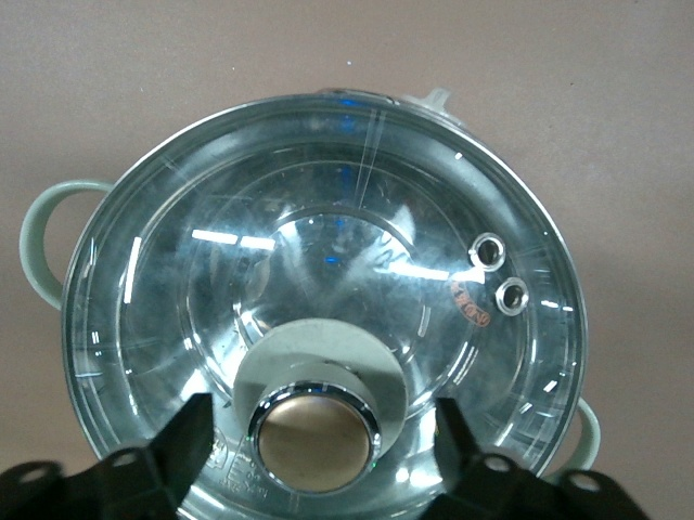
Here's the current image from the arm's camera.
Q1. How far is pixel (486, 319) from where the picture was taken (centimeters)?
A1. 20

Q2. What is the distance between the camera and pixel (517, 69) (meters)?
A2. 0.29

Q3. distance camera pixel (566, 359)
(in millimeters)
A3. 190

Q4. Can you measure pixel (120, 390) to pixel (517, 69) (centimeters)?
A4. 31

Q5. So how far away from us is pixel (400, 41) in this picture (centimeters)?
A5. 29

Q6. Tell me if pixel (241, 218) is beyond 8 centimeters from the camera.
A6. yes

